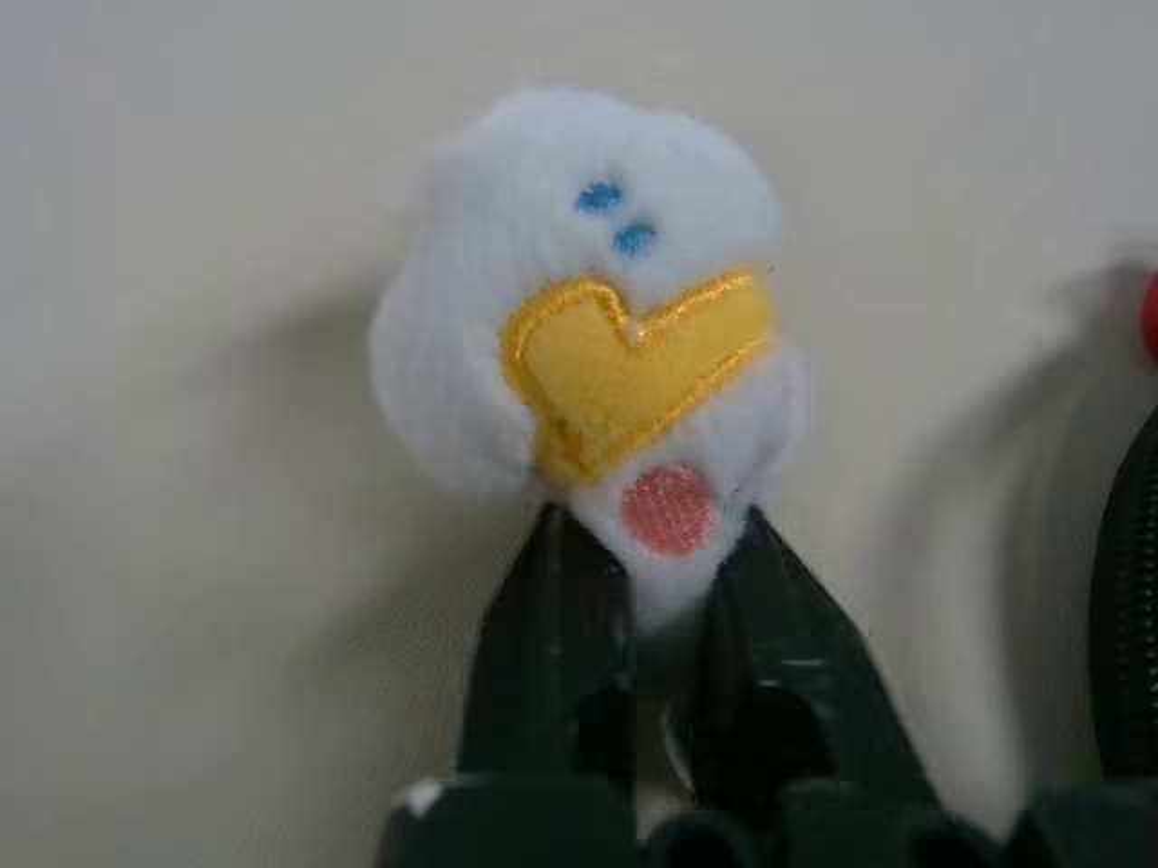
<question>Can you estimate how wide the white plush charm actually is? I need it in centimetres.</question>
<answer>5.2cm or so.</answer>
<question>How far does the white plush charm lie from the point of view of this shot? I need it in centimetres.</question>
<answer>Close to 7.4cm.</answer>
